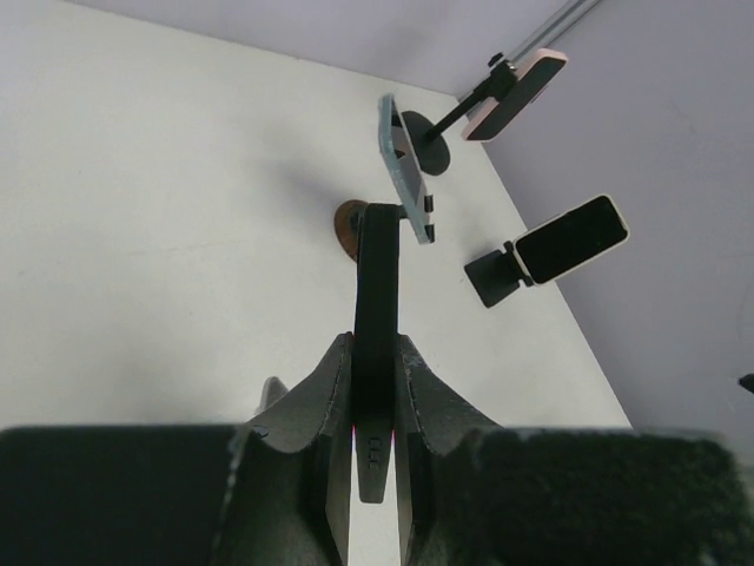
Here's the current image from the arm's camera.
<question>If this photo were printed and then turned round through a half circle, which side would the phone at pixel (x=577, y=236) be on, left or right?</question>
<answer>left</answer>
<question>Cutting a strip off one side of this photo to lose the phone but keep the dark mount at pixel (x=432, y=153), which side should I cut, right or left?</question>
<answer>right</answer>
